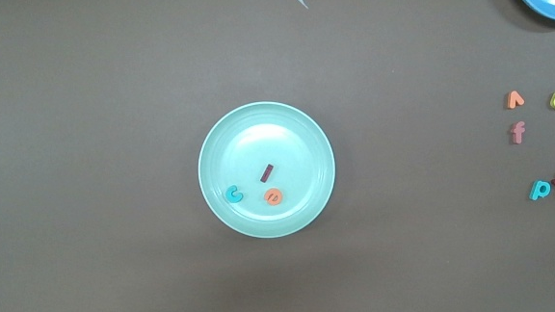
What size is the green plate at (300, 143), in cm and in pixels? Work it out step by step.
True size ≈ 19.9 cm
Edges: (218, 121), (314, 218)
Size in the image = √((314 - 218)² + (218 - 121)²) = 136 px
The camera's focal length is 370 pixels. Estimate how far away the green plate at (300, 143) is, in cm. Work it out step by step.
Distance = focal length × true size / size in the image = 370 × 19.9 / 136 = 54.1 cm
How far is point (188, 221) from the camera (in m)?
0.57
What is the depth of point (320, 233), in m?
0.58
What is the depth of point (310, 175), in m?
0.56
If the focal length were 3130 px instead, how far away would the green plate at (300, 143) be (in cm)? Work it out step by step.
Distance = focal length × true size / size in the image = 3130 × 19.9 / 136 = 458.0 cm
